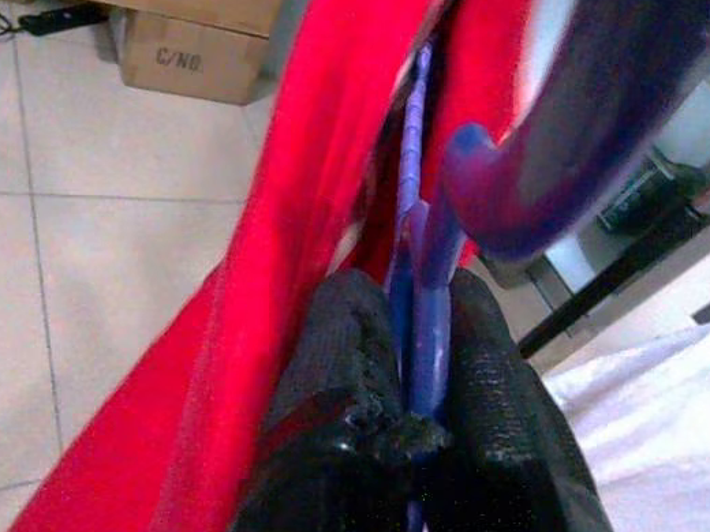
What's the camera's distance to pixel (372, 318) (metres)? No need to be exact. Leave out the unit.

0.07

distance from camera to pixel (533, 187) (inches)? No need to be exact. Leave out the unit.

2

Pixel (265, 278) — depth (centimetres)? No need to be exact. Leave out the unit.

9

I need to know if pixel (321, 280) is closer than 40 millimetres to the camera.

Nope.

